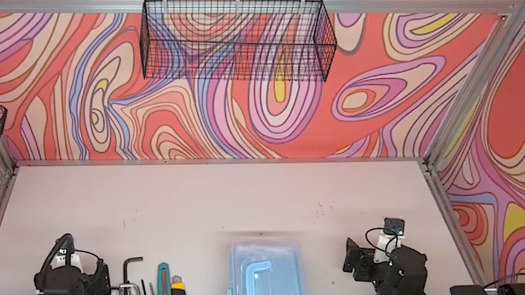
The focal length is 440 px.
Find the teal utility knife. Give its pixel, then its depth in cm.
(164, 280), 98.4 cm
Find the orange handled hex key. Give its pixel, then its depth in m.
(137, 294), 0.972 m
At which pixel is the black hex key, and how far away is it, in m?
(126, 261), 1.025 m
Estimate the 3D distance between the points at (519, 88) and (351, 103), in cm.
36.7
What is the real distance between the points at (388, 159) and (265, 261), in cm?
62.9
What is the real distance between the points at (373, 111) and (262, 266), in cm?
57.7
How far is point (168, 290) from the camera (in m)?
0.96
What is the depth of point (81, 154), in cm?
126.1
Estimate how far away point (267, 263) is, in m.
0.89
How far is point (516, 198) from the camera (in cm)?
94.7
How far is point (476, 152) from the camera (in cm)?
109.9
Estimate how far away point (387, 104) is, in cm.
115.9
